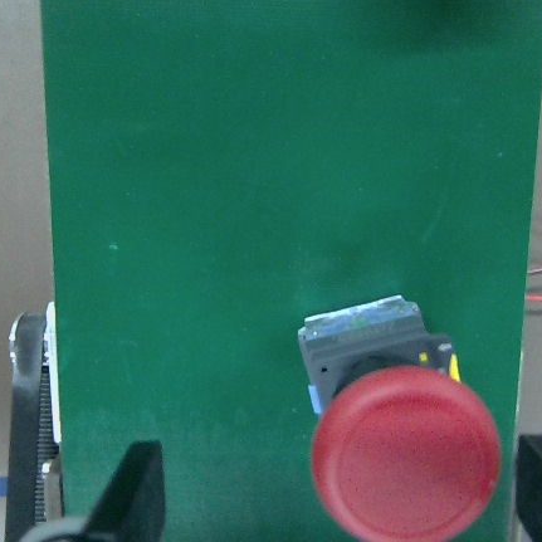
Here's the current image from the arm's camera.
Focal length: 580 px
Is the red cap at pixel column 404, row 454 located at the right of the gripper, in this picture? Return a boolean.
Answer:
true
